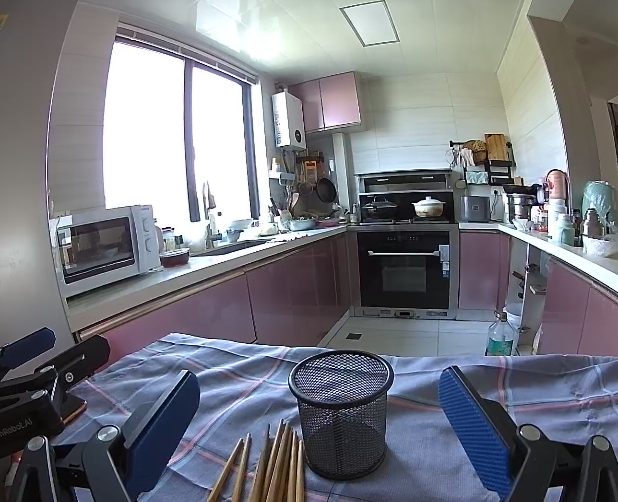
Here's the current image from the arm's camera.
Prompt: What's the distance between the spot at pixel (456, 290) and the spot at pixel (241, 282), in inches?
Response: 68.0

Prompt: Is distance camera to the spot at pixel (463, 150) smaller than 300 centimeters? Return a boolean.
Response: True

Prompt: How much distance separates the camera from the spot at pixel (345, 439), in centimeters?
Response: 20.1

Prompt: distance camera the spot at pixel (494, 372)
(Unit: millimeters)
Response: 305

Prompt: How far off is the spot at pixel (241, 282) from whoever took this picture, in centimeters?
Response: 115.5

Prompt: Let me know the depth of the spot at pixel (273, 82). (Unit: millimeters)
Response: 2470

